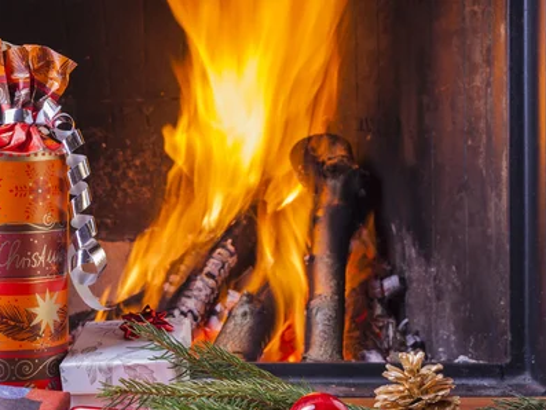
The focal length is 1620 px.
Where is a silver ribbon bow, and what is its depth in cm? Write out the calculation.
Location: (81, 200)
Edge pixels: (48, 98), (101, 307)
Size in the image = sqrt((101 - 48)^2 + (307 - 98)^2) = 216 px
Real size ≈ 17.1 cm
Distance = focal length * real size / size in the image = 1620 * 17.1 / 216 = 128.3 cm
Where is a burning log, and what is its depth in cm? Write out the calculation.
Location: (329, 235)
Edge pixels: (326, 359), (329, 134)
Size in the image = sqrt((329 - 326)^2 + (359 - 134)^2) = 225 px
Real size ≈ 22.8 cm
Distance = focal length * real size / size in the image = 1620 * 22.8 / 225 = 164.2 cm
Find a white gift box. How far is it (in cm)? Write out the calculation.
Location: (114, 359)
Edge pixels: (62, 374), (190, 339)
Size in the image = sqrt((190 - 62)^2 + (374 - 339)^2) = 133 px
Real size ≈ 10.1 cm
Distance = focal length * real size / size in the image = 1620 * 10.1 / 133 = 123.0 cm
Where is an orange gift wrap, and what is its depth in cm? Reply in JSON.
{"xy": [15, 233], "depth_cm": 121.8}
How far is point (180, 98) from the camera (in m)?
1.64
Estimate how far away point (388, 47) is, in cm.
160.6
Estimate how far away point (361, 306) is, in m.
1.64
